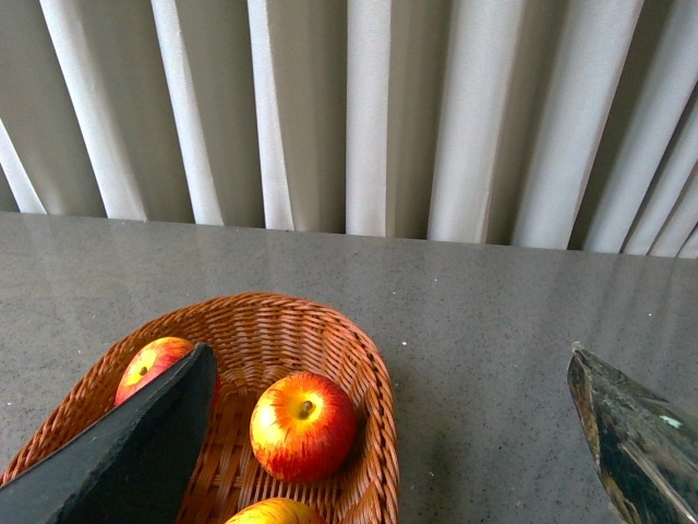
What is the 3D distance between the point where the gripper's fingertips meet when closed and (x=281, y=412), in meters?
0.21

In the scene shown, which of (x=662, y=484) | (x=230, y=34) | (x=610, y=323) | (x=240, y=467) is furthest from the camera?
(x=230, y=34)

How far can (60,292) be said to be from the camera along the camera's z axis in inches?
21.65

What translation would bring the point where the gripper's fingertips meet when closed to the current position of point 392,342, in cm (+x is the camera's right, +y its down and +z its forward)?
(3.9, 6.0, 36.9)

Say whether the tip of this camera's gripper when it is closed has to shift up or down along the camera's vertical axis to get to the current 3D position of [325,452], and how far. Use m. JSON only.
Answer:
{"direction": "down", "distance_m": 0.098}

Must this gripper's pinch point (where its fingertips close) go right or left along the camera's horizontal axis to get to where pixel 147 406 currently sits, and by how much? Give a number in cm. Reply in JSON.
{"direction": "left", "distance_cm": 4.4}

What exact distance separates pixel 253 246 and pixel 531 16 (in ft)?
1.53

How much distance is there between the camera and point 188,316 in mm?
398

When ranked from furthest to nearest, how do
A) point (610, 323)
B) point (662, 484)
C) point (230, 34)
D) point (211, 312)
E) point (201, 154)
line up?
1. point (201, 154)
2. point (230, 34)
3. point (610, 323)
4. point (211, 312)
5. point (662, 484)

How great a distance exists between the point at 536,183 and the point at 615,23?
20.9cm

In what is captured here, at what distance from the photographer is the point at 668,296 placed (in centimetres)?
55.0

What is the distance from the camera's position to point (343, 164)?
2.140ft

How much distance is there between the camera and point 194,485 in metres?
0.31

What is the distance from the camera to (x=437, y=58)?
0.56m

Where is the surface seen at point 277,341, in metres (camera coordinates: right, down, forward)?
(-0.067, 0.071, 0.416)

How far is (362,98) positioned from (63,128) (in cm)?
47.4

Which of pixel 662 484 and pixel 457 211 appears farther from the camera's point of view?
pixel 457 211

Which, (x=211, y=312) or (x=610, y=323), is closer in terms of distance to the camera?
(x=211, y=312)

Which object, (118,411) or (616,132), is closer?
(118,411)

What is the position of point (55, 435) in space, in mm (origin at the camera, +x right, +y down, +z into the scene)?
(-201, 115, 296)

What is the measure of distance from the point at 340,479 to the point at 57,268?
0.52 metres

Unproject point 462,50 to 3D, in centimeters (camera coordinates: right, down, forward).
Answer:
(13.9, -26.2, 52.4)

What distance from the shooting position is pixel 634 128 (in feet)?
1.84

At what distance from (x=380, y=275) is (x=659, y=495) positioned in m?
0.51

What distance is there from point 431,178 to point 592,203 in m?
0.24

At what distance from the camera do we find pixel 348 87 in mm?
554

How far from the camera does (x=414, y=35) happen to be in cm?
52.3
